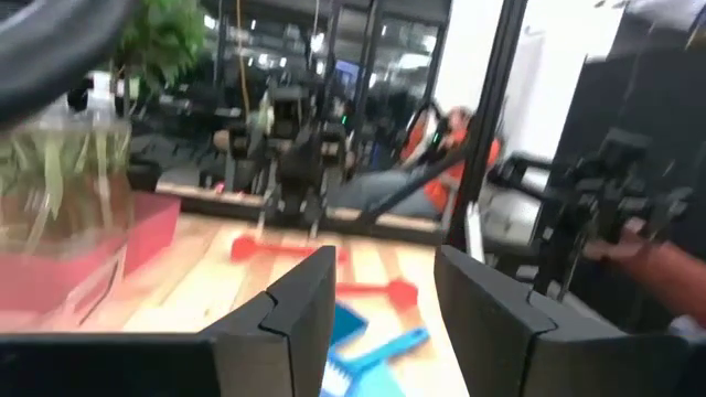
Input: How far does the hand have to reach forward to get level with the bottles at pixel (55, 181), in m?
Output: about 0.26 m
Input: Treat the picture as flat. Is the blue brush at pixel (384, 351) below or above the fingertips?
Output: below
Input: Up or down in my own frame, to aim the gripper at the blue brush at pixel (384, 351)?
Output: down
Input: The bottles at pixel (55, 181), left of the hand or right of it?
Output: left
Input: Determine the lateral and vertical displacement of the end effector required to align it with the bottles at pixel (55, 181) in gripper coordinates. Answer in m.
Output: 0.33 m left, 0.05 m down
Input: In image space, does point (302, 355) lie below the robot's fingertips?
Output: yes
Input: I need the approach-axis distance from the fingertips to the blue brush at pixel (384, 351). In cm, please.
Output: about 22 cm
